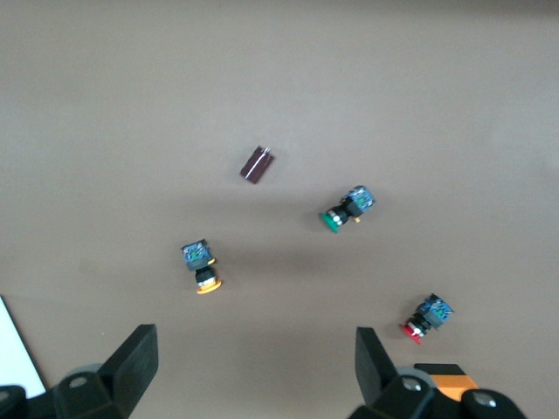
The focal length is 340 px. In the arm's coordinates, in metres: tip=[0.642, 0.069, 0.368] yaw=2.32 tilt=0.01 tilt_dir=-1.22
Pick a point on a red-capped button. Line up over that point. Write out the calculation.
Red-capped button: at (425, 317)
Going straight down, the gripper lands at: (273, 222)
Offset right in the image ~ 0.236 m
Offset up in the image ~ -0.153 m
Image right, in the arm's axes = (cos(yaw), sin(yaw)) = (cos(2.32), sin(2.32)) = (-0.681, 0.732)
Image up, in the arm's axes = (-sin(yaw), cos(yaw)) = (-0.732, -0.681)
Move = offset right * image right + offset up * image up = 0.236 * (-0.681, 0.732) + (-0.153) * (-0.732, -0.681) = (-0.049, 0.277) m
Goal = tip + move = (0.642, 0.069) + (-0.049, 0.277) = (0.593, 0.346) m
Distance to move = sqrt((-0.049)**2 + 0.277**2) = 0.281 m
Lined up before the move (within 0.02 m)? 0.281 >= 0.02, so no
